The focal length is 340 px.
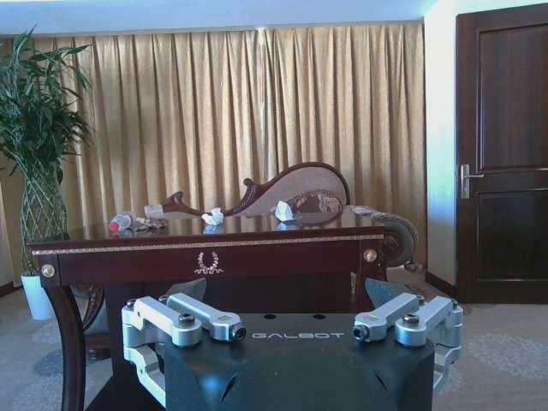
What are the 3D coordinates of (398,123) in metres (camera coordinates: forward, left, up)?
(3.251, -1.247, 0.817)

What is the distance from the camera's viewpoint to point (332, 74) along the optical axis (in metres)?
3.196

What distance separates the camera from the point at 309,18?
283.1cm

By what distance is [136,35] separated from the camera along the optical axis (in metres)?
3.080

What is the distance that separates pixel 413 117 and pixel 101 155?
3.030 meters

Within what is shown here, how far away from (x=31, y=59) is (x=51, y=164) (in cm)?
79.2

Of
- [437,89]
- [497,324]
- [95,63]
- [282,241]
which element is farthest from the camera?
[95,63]

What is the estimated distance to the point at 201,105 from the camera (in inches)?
124.14

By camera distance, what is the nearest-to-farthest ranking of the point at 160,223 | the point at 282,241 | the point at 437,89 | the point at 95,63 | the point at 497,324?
the point at 282,241 → the point at 160,223 → the point at 497,324 → the point at 437,89 → the point at 95,63

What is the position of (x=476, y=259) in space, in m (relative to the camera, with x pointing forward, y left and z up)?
(2.371, -1.469, -0.368)

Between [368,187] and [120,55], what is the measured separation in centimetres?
266.5

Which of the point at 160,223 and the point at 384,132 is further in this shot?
the point at 384,132

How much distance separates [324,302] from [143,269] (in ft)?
2.772

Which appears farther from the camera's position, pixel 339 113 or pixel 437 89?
pixel 339 113

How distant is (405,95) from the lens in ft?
10.596

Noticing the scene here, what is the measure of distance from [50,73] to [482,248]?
341.8 cm

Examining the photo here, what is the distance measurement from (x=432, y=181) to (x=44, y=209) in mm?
3066

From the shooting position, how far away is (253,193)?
2.726 meters

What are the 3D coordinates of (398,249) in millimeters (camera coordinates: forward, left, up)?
(1880, -720, -237)

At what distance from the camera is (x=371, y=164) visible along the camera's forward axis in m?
3.268

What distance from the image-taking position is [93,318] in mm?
1829

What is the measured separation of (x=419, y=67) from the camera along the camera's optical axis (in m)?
3.208

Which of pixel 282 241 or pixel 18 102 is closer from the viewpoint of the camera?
pixel 282 241
